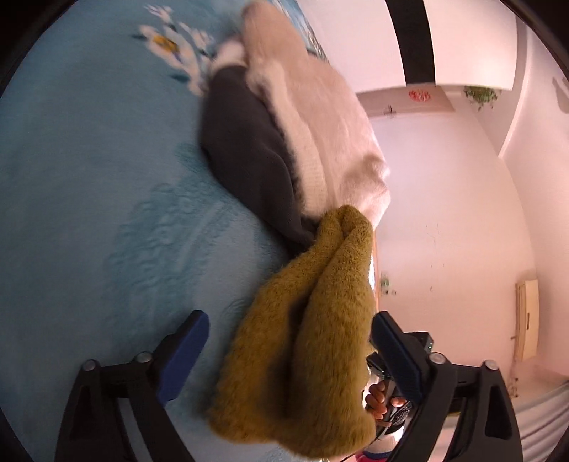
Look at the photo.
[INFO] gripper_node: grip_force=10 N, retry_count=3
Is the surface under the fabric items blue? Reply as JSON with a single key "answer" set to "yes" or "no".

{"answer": "yes"}

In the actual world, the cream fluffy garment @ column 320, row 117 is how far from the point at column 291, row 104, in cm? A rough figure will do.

approximately 8cm

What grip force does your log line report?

10 N

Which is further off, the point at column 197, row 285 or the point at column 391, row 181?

the point at column 391, row 181

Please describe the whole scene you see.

I'm looking through a wide-angle view at a blue surface decorated with white flowers, with a mustard-brown fuzzy item near my gripper's fingers. Beyond it are a dark grey piece of fabric and a pale, fluffy one. To the right are pale walls, and a person's hand holding a dark device is partly in view.

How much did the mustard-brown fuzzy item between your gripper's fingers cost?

I can't tell its price from the photo.

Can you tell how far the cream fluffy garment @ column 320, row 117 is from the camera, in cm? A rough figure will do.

approximately 24cm

